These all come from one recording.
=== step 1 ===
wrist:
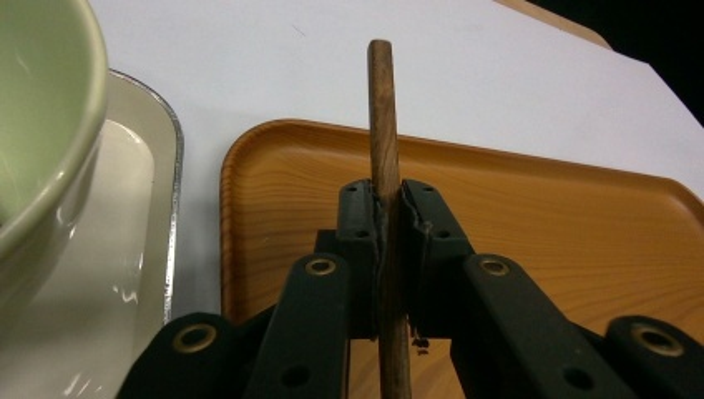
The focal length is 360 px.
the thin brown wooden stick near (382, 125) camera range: 0.104 m.
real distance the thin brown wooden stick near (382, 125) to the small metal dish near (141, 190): 0.083 m.
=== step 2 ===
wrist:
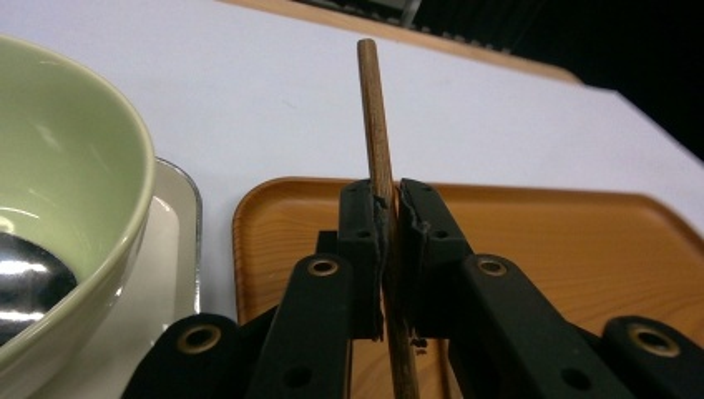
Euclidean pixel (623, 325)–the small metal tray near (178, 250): 0.150 m.
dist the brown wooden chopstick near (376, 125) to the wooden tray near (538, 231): 0.192 m.
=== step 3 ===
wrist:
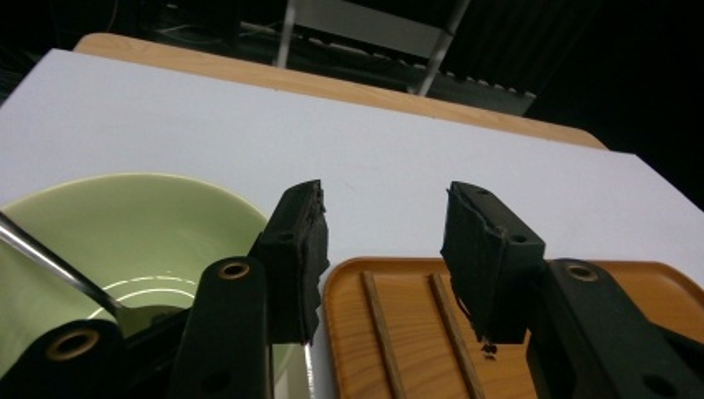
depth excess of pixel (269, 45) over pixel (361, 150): 1.493 m.
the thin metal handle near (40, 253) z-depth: 0.135 m.
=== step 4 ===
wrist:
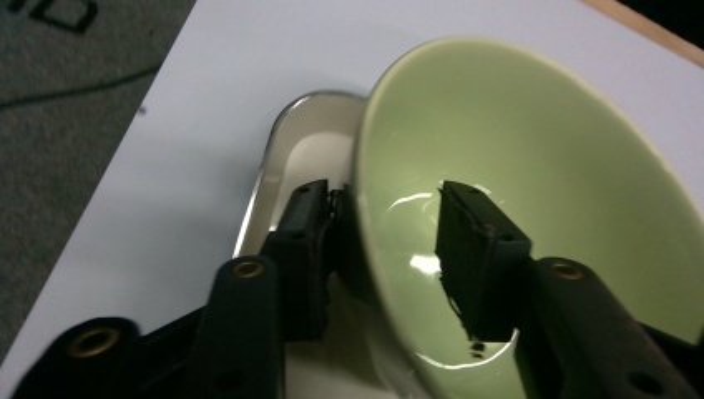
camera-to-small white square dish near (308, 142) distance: 0.148 m.
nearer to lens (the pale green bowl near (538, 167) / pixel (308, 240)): Pixel (308, 240).
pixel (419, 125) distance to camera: 0.123 m.
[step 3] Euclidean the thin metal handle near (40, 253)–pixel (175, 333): 0.111 m.
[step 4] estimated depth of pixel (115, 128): 0.742 m.
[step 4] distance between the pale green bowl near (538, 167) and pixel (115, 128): 0.835 m.
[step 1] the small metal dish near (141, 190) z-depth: 0.121 m.
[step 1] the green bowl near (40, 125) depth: 0.090 m.
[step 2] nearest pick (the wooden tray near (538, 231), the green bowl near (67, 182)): The green bowl.
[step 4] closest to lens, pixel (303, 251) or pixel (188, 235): Pixel (303, 251).
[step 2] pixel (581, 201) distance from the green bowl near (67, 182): 0.330 m.
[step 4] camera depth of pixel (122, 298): 0.106 m.
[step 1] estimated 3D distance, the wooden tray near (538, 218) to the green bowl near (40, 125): 0.221 m.
